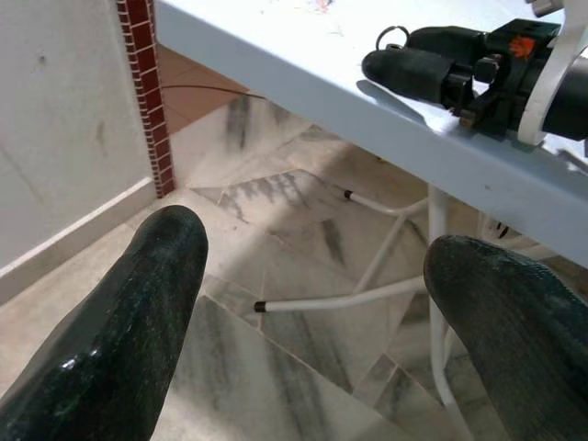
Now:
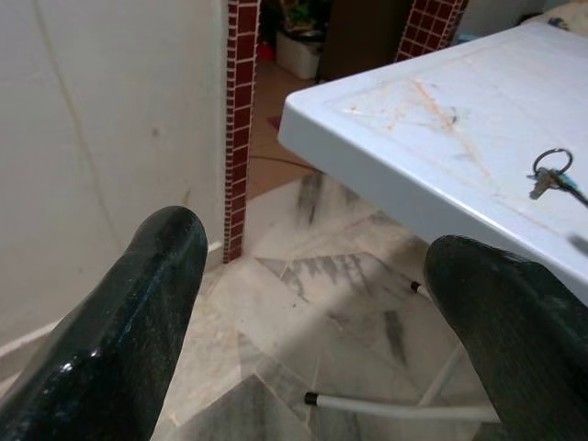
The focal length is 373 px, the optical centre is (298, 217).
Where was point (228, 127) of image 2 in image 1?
[128, 48]
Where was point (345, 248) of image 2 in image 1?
[279, 168]
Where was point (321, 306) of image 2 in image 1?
[261, 225]
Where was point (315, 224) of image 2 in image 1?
[247, 148]
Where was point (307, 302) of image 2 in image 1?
[247, 223]
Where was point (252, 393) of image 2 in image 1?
[204, 312]
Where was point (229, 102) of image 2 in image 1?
[122, 18]
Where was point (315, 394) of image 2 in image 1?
[263, 302]
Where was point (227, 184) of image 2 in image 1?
[142, 113]
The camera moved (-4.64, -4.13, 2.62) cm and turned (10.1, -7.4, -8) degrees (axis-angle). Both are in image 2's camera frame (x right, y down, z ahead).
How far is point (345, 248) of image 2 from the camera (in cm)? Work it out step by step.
Same point in image 1: (279, 168)
Lens distortion: small
Without the rotation = (279, 168) rotated by (-10.1, 7.4, 8) degrees = (330, 235)
Disparity in x = 330 - 345 = -15 px
Pixels from centre = 330 - 298 = 32 px
Depth = (focal length · move right - pixels from centre · move ahead) / disparity = (373 · (-4.64) - 32 · 2.62) / (-15) = (-1730.72 - 83.84) / (-15) = -1814.56 / (-15) = 121.0 cm
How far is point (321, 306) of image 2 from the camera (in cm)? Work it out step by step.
Same point in image 1: (261, 225)
Lens distortion: small
Without the rotation = (261, 225) rotated by (-10.1, 7.4, 8) degrees = (304, 289)
Disparity in x = 304 - 321 = -17 px
Pixels from centre = 304 - 298 = 6 px
Depth = (focal length · move right - pixels from centre · move ahead) / disparity = (373 · (-4.64) - 6 · 2.62) / (-17) = (-1730.72 - 15.72) / (-17) = -1746.44 / (-17) = 102.7 cm
